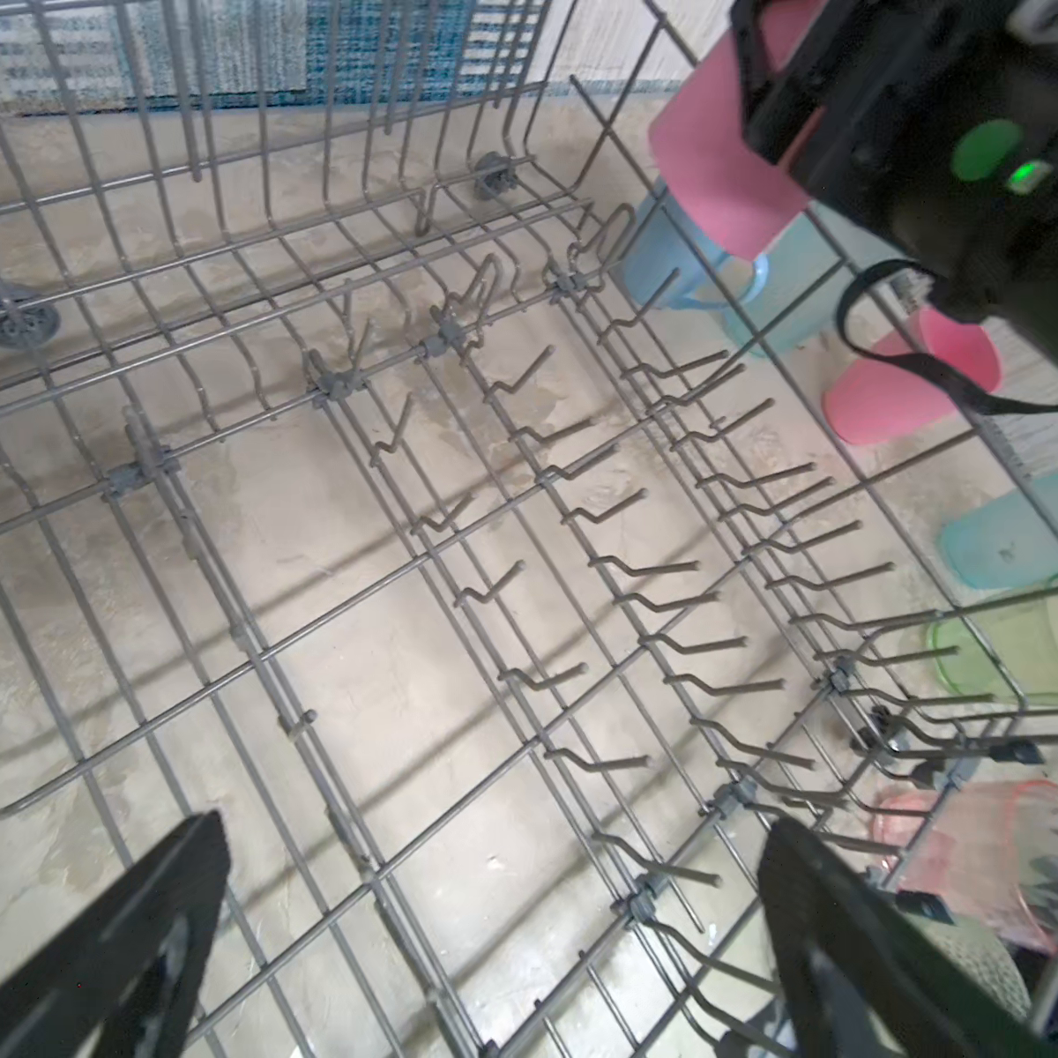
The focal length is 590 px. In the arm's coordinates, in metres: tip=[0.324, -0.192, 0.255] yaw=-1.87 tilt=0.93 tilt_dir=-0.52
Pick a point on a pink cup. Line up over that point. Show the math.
Pink cup: at (706, 184)
Spot straight below the gripper: (350, 821)
Error right in the picture ≈ 0.113 m
Error up in the picture ≈ 0.236 m
Picture right, in the arm's axes = (cos(yaw), sin(yaw)) = (cos(-1.87), sin(-1.87)) = (-0.295, -0.956)
Picture up, in the arm's axes = (-sin(yaw), cos(yaw)) = (0.956, -0.295)
Move = error right × picture right + error up × picture up = 0.113 × (-0.295, -0.956) + 0.236 × (0.956, -0.295) = (0.192, -0.178) m
Goal = tip + move = (0.324, -0.192) + (0.192, -0.178) = (0.516, -0.370) m
Distance to move = √(0.192² + (-0.178)²) = 0.262 m
Lined up before moving (within 0.02 m)? 0.262 ≥ 0.02, so no
